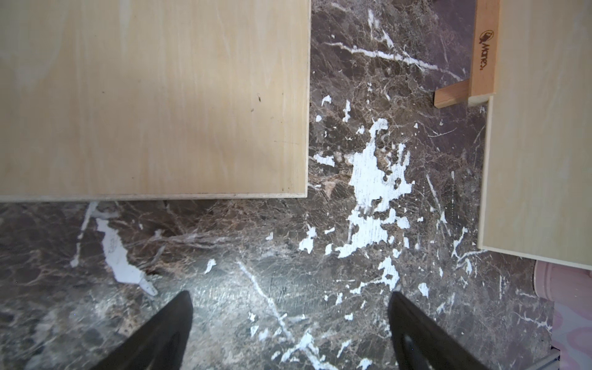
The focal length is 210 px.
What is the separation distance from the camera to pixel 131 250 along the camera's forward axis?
127mm

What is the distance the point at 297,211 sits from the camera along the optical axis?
0.579 ft

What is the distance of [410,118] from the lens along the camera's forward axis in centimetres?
23.9

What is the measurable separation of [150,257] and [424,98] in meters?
0.31

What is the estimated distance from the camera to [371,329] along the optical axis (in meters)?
0.22

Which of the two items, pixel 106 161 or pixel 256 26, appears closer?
pixel 106 161

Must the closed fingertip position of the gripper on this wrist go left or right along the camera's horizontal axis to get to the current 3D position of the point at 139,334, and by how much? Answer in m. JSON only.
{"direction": "left", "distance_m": 0.049}

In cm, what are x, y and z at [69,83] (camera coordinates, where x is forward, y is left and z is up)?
(10.8, 11.4, 5.0)

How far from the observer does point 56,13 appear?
0.10 metres

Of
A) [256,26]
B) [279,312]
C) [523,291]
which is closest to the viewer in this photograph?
[256,26]

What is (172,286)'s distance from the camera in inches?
5.38

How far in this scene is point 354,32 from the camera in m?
0.20

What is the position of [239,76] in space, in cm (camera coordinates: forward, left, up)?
(14.5, 3.5, 7.1)

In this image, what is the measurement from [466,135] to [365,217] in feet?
0.71

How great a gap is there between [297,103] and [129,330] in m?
0.18

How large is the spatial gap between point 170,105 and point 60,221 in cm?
8.4

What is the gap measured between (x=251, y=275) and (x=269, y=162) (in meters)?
0.08

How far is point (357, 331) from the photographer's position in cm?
20.9

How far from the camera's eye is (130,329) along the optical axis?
12.7cm

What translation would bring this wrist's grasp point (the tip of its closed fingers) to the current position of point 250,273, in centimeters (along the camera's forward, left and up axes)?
(6.4, 3.0, -1.3)

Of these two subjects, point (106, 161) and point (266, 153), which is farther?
point (266, 153)

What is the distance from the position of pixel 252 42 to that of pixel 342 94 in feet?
0.30

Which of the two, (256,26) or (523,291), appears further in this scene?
(523,291)

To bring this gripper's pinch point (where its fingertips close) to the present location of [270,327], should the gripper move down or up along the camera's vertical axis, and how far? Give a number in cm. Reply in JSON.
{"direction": "down", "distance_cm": 5.8}

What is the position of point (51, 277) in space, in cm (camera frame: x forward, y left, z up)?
(11.1, 12.8, -4.7)

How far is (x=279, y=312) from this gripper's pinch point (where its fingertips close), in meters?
0.09

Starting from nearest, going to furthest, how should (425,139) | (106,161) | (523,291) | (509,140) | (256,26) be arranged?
(106,161) → (256,26) → (509,140) → (425,139) → (523,291)
